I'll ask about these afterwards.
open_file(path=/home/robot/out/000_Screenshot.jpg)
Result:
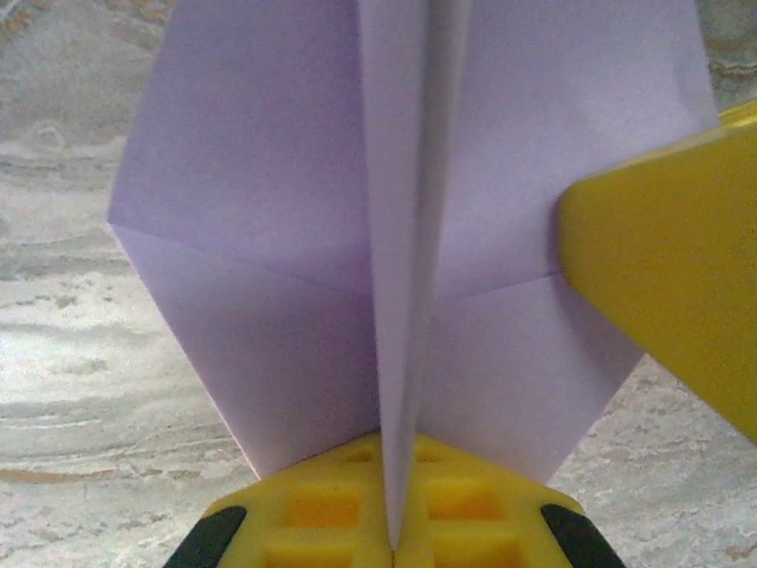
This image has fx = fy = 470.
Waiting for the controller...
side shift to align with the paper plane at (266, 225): left 2.1 cm
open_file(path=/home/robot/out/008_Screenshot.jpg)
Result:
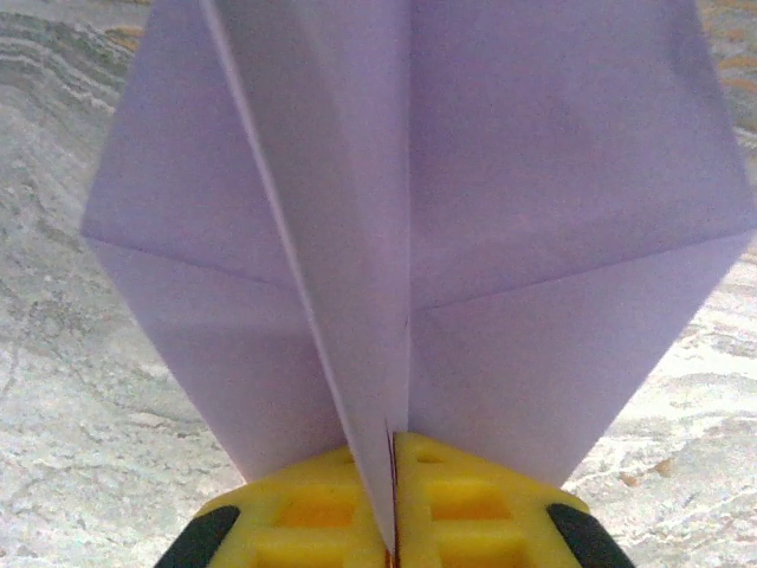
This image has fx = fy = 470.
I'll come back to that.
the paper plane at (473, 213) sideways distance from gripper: right 1.4 cm
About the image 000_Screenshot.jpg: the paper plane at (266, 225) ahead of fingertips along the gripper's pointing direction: 0.5 cm
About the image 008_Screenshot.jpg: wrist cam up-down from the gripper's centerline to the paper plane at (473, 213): up 4.7 cm
